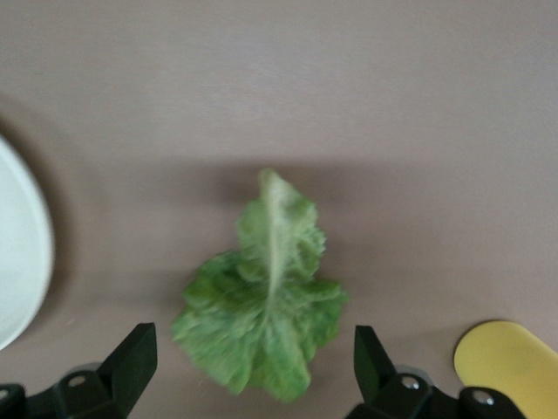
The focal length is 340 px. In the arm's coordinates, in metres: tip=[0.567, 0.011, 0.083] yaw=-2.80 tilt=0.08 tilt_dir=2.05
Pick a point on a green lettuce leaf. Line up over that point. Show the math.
Green lettuce leaf: pixel (267, 296)
Spot straight below the gripper: (263, 275)
Gap right in the picture ≈ 0.003 m
Gap up in the picture ≈ -0.016 m
Picture right, in the arm's axes = (cos(yaw), sin(yaw)) = (cos(-2.80), sin(-2.80)) = (-0.942, -0.335)
Picture up, in the arm's axes = (-sin(yaw), cos(yaw)) = (0.335, -0.942)
Move = gap right · picture right + gap up · picture up = 0.003 · (-0.942, -0.335) + (-0.016) · (0.335, -0.942) = (-0.008, 0.014) m
Target = tip + move = (0.567, 0.011) + (-0.008, 0.014) = (0.559, 0.025) m
Length of the move = √((-0.008)² + 0.014²) = 0.016 m
Lined up already (within 0.02 m)? 0.016 < 0.02, so yes
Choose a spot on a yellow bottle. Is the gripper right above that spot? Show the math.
Yellow bottle: pixel (509, 358)
Spot straight below the gripper: (263, 275)
Gap right in the picture ≈ 0.168 m
Gap up in the picture ≈ -0.055 m
Picture right, in the arm's axes = (cos(yaw), sin(yaw)) = (cos(-2.80), sin(-2.80)) = (-0.942, -0.335)
Picture up, in the arm's axes = (-sin(yaw), cos(yaw)) = (0.335, -0.942)
Move = gap right · picture right + gap up · picture up = 0.168 · (-0.942, -0.335) + (-0.055) · (0.335, -0.942) = (-0.177, -0.004) m
Target = tip + move = (0.567, 0.011) + (-0.177, -0.004) = (0.390, 0.007) m
Length of the move = √((-0.177)² + (-0.004)²) = 0.177 m
Lined up (within 0.02 m)? 0.177 ≥ 0.02, so no
